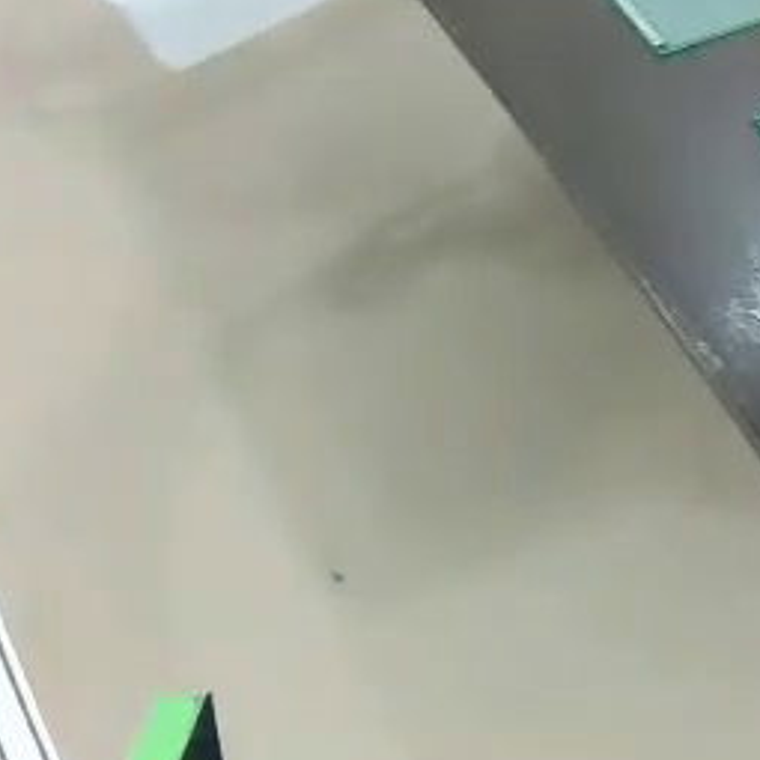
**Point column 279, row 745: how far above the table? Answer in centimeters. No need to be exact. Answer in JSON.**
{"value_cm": 0}

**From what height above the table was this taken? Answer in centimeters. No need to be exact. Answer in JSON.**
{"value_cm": 56}

